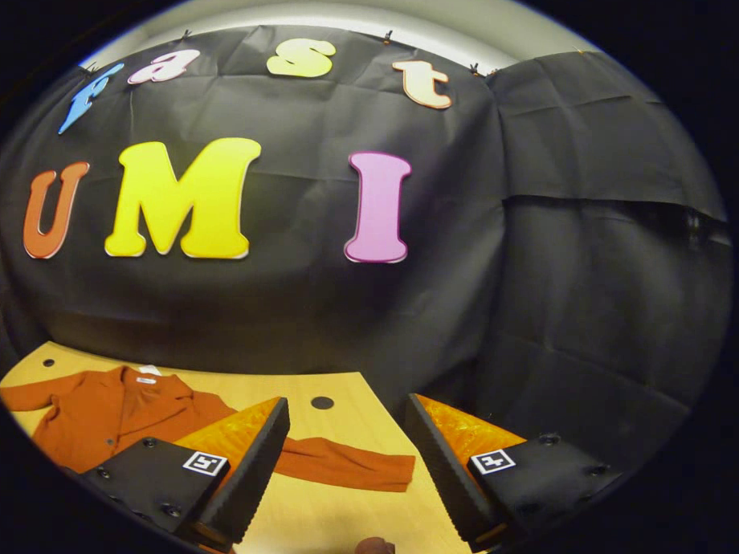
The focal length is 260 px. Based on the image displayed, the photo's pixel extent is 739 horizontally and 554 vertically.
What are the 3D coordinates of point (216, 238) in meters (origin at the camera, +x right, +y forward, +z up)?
(-0.322, 0.471, 0.095)

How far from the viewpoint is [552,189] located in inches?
22.00

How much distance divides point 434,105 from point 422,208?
42.5cm

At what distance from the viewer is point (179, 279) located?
0.456m

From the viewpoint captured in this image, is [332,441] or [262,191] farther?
[262,191]

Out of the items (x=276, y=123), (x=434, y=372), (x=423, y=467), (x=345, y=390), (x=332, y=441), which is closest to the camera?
(x=423, y=467)

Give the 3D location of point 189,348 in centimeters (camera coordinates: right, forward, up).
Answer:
(-45.7, 51.9, -20.8)

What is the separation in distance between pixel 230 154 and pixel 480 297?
0.782 m

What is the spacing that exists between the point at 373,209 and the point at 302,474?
0.641 metres

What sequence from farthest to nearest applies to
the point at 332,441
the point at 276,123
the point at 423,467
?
the point at 276,123 → the point at 332,441 → the point at 423,467

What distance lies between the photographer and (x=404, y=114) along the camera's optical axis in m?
0.607

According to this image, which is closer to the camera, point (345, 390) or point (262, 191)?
point (262, 191)

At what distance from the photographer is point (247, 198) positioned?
0.483 meters

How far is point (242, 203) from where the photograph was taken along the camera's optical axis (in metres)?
0.480

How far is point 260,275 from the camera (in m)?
0.526

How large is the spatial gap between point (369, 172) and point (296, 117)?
25.0 cm

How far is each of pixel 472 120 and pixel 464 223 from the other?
17.11 inches

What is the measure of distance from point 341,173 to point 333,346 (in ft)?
1.662

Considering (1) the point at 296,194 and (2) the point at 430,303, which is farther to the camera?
(2) the point at 430,303

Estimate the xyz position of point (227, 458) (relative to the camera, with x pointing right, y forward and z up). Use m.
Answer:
(-0.051, 0.062, -0.077)

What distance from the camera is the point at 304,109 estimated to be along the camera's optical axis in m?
0.512

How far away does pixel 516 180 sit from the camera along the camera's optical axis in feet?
2.201

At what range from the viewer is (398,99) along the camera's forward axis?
60.1cm
